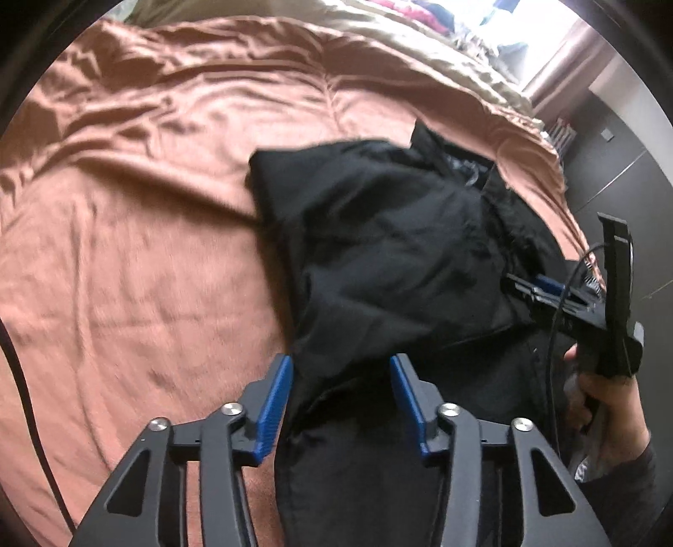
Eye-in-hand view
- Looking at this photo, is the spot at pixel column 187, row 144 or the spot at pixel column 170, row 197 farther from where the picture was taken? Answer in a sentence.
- Between the spot at pixel column 187, row 144 and the spot at pixel column 170, row 197, the object deeper in the scene is the spot at pixel column 187, row 144.
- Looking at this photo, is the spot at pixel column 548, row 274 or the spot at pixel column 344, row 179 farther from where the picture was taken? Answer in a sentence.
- Between the spot at pixel column 548, row 274 and the spot at pixel column 344, row 179, the object deeper in the scene is the spot at pixel column 548, row 274.
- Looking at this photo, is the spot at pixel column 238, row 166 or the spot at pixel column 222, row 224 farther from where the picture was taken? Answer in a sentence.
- Between the spot at pixel column 238, row 166 and the spot at pixel column 222, row 224, the object deeper in the scene is the spot at pixel column 238, row 166.
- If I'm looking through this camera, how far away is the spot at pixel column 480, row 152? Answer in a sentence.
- Measured from the camera, the spot at pixel column 480, row 152 is 16.2 inches away.
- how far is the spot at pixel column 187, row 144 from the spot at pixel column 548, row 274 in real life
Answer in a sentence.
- In the real scene, the spot at pixel column 548, row 274 and the spot at pixel column 187, row 144 are separated by 18.2 inches, point to point.
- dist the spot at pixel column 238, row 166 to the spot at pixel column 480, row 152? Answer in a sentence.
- Measured in 3D, the distance from the spot at pixel column 238, row 166 to the spot at pixel column 480, row 152 is 18.4 inches.
